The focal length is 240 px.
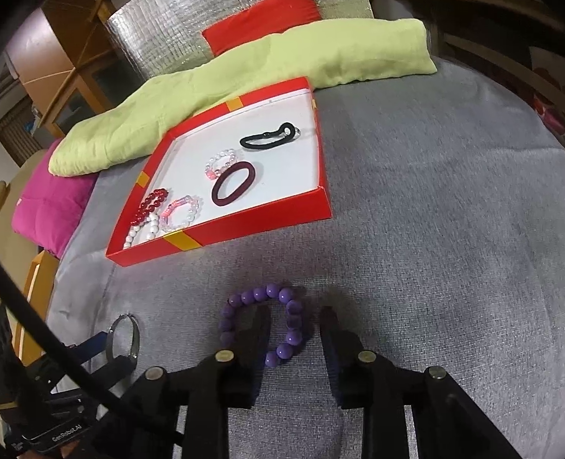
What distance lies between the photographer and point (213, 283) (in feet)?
0.582

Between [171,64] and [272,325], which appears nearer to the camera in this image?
[272,325]

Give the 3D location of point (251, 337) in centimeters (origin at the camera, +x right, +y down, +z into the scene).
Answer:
(-1.4, 4.5, 9.1)

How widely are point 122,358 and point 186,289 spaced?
90 mm

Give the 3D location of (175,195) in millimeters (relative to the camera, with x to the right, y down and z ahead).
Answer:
(-136, -46, 276)

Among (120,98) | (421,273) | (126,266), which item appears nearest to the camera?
(421,273)

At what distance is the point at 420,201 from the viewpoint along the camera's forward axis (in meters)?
0.158

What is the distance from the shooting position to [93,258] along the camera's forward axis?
0.301 m

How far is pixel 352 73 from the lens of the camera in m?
0.302

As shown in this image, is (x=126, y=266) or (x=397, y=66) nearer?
(x=126, y=266)

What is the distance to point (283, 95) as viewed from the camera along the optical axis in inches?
13.07

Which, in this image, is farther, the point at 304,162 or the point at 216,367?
the point at 304,162

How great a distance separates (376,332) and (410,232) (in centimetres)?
7.4

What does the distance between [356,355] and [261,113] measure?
1.112 feet

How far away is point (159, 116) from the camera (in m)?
0.353

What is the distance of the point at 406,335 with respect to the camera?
109mm

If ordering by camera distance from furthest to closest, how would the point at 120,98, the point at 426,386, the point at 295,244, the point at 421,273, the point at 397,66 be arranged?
the point at 120,98, the point at 397,66, the point at 295,244, the point at 421,273, the point at 426,386

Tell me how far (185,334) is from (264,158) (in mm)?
186

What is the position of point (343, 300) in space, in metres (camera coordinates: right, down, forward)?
(0.037, 0.043, 0.136)

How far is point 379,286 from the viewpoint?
0.133m

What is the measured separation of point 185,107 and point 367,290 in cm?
40.3

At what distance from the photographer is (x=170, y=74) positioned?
0.573 metres

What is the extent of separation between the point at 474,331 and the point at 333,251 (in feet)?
0.356
